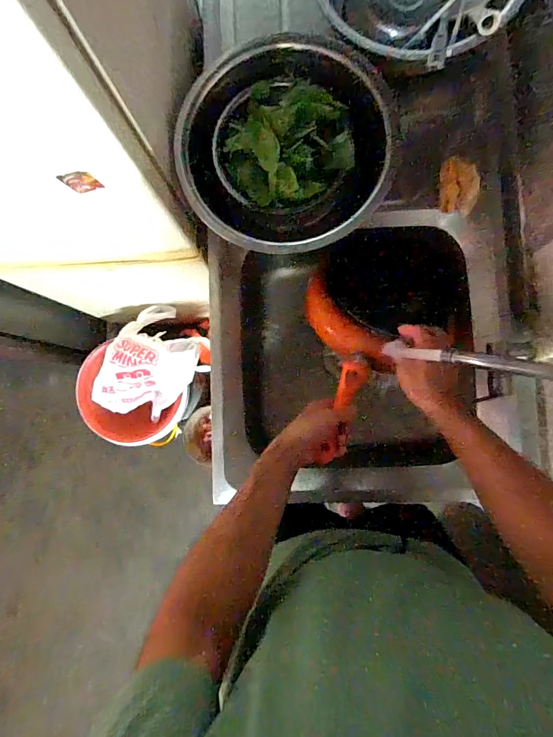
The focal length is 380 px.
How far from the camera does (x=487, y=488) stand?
42.3 centimetres

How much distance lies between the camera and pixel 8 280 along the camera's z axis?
3.139ft

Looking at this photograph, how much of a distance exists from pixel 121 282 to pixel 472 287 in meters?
0.98

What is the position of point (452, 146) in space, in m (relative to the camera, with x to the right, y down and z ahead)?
(0.292, -0.369, 0.625)

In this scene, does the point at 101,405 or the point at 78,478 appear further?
the point at 78,478

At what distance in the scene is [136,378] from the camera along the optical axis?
1084 millimetres

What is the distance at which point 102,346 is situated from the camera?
1160 millimetres

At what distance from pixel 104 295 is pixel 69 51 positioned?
90.4cm

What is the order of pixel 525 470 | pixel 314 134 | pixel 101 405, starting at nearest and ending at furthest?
1. pixel 525 470
2. pixel 314 134
3. pixel 101 405

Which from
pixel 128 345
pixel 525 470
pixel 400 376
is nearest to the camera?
pixel 525 470

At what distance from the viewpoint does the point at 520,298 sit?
62.2 centimetres

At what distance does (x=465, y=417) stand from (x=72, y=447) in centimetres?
159.9

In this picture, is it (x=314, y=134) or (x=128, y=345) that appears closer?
(x=314, y=134)

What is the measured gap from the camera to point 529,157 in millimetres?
584

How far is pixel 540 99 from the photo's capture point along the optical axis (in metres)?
0.54

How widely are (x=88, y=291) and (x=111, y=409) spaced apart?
0.37 meters

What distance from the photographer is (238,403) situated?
2.233 feet

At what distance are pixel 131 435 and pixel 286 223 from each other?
0.92 metres

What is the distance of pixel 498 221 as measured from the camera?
0.63 m

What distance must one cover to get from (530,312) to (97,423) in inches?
45.52

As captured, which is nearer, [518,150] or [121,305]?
[518,150]

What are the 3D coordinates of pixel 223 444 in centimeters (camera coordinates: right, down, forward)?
(-9.3, 13.2, 65.6)

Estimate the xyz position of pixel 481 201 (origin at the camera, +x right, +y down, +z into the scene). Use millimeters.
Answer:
(346, -281, 633)
